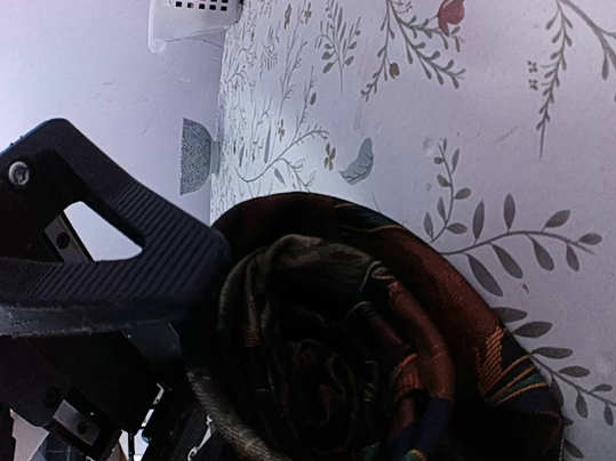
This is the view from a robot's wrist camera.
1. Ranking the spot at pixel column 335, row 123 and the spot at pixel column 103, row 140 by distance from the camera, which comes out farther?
the spot at pixel column 103, row 140
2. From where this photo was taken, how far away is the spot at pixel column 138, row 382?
approx. 146 mm
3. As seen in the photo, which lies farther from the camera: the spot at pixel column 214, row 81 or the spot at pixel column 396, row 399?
the spot at pixel column 214, row 81
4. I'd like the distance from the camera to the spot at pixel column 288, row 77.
approx. 227 mm
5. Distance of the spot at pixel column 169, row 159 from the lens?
approx. 692 mm
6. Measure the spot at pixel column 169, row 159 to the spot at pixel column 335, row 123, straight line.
approx. 603 mm
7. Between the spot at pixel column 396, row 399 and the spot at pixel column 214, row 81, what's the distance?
approx. 678 mm
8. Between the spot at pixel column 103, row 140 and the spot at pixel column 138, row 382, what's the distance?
approx. 622 mm
